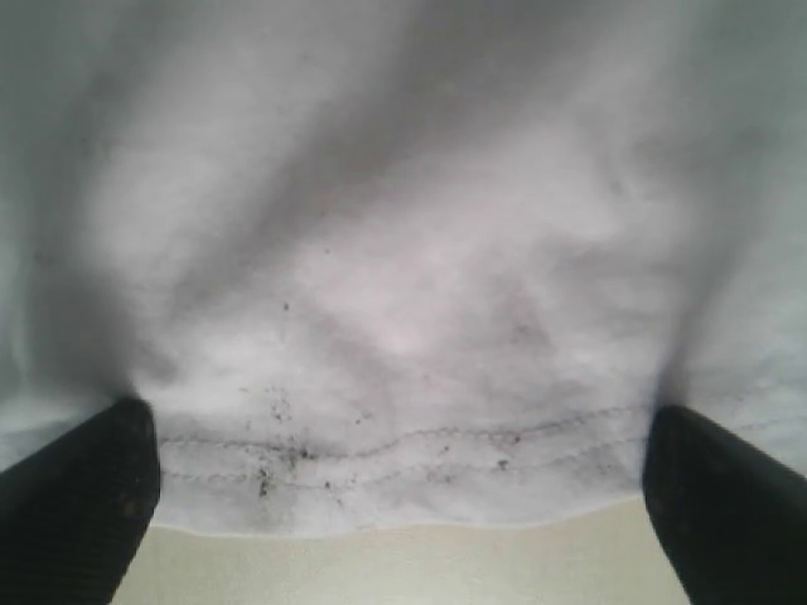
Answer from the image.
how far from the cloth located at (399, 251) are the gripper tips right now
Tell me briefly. The gap between the jaw tips and the cloth located at (399, 251) is about 4.0 cm.
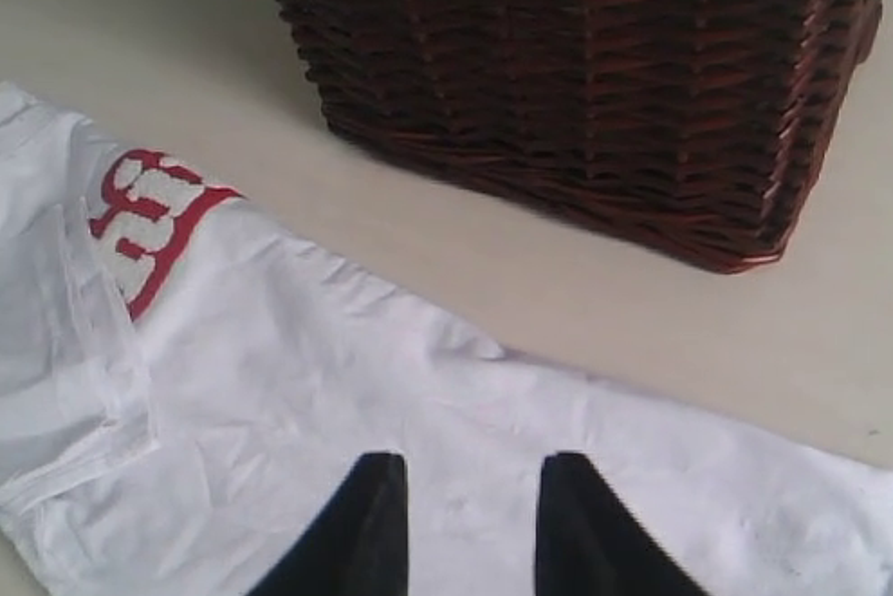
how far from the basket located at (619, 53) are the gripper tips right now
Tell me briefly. The gap between the jaw tips and the basket located at (619, 53) is about 28.6 cm.
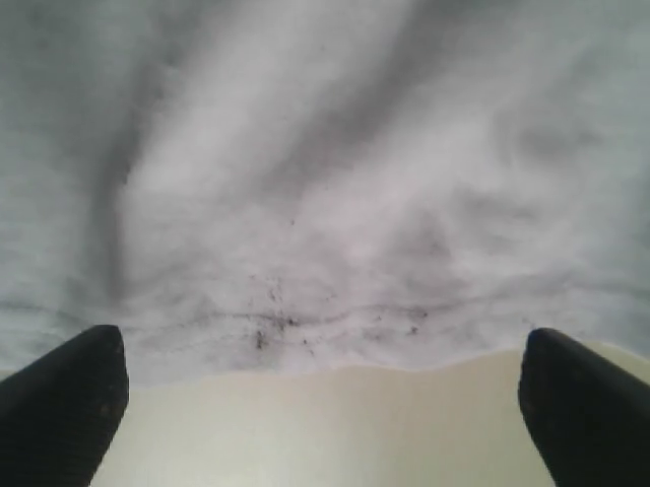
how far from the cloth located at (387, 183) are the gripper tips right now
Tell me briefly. The gap between the jaw tips and the cloth located at (387, 183) is about 5.2 cm.
